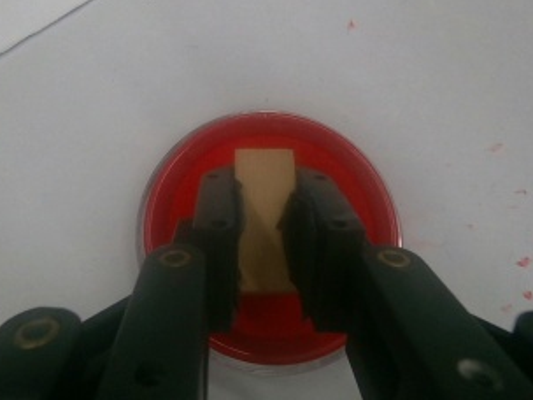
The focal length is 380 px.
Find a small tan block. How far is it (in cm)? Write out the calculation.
Pixel: (265, 223)
Endpoints: (264, 150), (264, 293)
Size in the image = 293 − 150 = 143 px
Real size ≈ 3.6 cm
Distance from the camera = focal length × real size ÷ size in the image = 380 × 3.6 ÷ 143 = 9.6 cm
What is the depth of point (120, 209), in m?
0.126
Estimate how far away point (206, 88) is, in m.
0.142
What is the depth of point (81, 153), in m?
0.131
